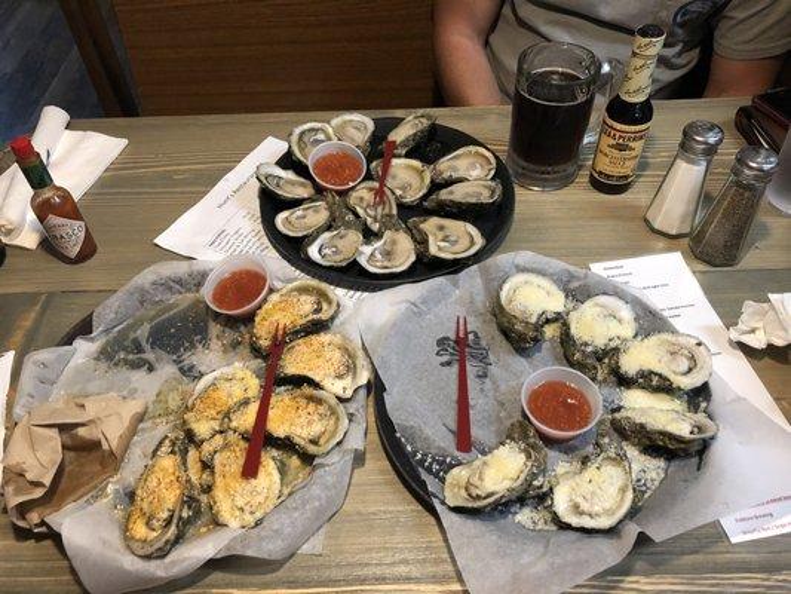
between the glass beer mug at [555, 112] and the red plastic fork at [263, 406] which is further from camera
the glass beer mug
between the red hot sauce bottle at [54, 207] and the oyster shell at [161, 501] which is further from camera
the red hot sauce bottle
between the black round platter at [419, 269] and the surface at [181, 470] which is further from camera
the black round platter at [419, 269]
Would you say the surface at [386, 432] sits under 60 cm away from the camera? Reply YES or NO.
NO
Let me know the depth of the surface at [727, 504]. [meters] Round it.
0.68 m
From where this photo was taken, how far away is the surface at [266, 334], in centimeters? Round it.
78 cm
